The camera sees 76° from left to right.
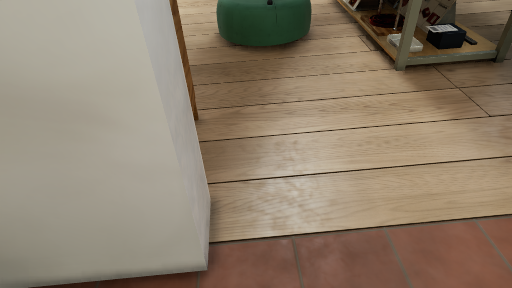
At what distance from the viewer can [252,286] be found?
71.6cm

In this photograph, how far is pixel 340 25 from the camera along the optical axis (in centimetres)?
193.2

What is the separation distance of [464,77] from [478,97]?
0.536 ft

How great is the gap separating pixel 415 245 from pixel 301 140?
47.4 centimetres

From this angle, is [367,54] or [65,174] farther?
[367,54]

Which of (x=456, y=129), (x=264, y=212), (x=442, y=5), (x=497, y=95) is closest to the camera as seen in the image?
(x=264, y=212)

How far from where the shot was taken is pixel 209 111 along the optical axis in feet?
4.186

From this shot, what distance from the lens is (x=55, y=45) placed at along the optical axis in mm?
407

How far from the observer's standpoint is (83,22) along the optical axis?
39.2 centimetres

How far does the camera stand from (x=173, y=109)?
540mm

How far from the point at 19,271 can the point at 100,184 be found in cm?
34.6

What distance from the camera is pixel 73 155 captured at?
51.6 cm

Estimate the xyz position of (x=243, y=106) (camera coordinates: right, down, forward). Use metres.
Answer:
(-0.050, -0.150, 1.298)

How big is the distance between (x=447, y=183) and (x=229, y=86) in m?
0.904

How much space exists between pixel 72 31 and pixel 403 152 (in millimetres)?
952

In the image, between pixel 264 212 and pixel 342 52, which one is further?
pixel 342 52

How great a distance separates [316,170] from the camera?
0.988 m

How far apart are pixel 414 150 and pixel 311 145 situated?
323 millimetres

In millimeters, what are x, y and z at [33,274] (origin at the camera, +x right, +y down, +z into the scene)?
(-486, 285, 711)

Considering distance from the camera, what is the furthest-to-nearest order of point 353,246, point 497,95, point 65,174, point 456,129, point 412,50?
point 412,50 → point 497,95 → point 456,129 → point 353,246 → point 65,174

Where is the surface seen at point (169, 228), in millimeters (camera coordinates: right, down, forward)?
(-172, 168, 647)

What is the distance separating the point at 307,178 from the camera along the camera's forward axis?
3.162ft

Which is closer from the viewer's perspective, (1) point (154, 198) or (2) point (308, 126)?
(1) point (154, 198)
